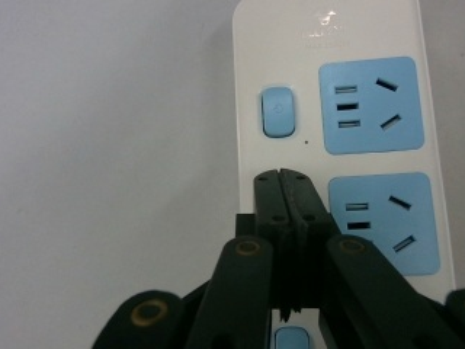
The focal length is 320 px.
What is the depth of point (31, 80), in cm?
16.0
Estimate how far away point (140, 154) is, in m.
0.148
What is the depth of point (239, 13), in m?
0.123
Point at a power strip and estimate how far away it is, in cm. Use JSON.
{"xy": [334, 93], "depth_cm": 11.3}
